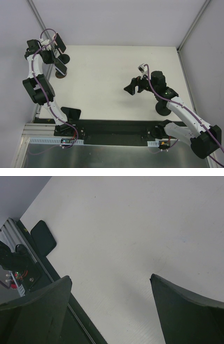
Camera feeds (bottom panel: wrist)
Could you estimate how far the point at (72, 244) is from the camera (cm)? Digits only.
45.1

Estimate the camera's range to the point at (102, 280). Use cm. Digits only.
37.3

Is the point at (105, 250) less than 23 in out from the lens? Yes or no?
yes

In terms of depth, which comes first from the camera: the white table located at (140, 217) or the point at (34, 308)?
point at (34, 308)

